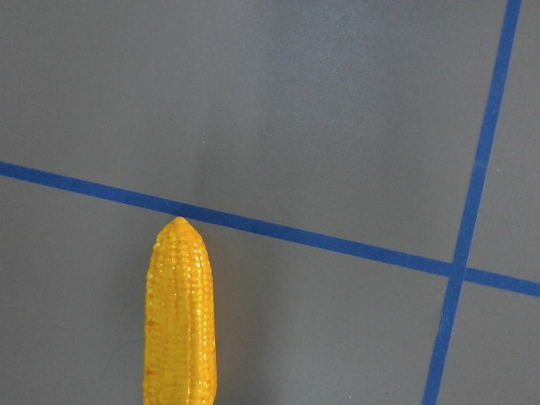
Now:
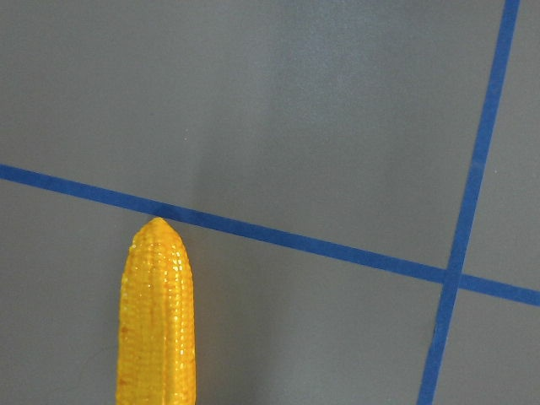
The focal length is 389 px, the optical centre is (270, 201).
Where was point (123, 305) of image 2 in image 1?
[149, 299]
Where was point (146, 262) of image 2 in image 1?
[170, 259]
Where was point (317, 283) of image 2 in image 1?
[330, 278]
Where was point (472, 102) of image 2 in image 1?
[475, 105]
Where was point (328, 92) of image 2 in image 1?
[338, 96]
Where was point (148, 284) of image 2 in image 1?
[172, 280]
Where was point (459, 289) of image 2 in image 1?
[464, 282]
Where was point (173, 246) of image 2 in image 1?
[195, 244]
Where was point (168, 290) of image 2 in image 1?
[191, 285]
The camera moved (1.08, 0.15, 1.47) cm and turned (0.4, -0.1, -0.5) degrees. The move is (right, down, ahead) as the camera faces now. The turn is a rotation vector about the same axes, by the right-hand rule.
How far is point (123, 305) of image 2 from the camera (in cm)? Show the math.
Same point in image 1: (149, 299)
Lens distortion: small
Corrected for the turn = (149, 299) rotated by (-0.4, 0.1, 0.5) degrees = (149, 301)
Parallax in x = 149 - 123 = 26 px
Pixels from centre = 149 - 270 = -121 px
Depth = (focal length * move right - pixels from centre * move ahead) / parallax = (389 * 1.08 - (-121) * 1.47) / 26 = (420.12 - (-177.87)) / 26 = 597.99 / 26 = 23.0 cm
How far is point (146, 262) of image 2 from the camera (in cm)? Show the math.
Same point in image 1: (170, 259)
Lens distortion: small
Corrected for the turn = (170, 259) rotated by (-0.4, 0.1, 0.5) degrees = (170, 261)
Parallax in x = 170 - 146 = 24 px
Pixels from centre = 170 - 270 = -100 px
Depth = (focal length * move right - pixels from centre * move ahead) / parallax = (389 * 1.08 - (-100) * 1.47) / 24 = (420.12 - (-147)) / 24 = 567.12 / 24 = 23.6 cm
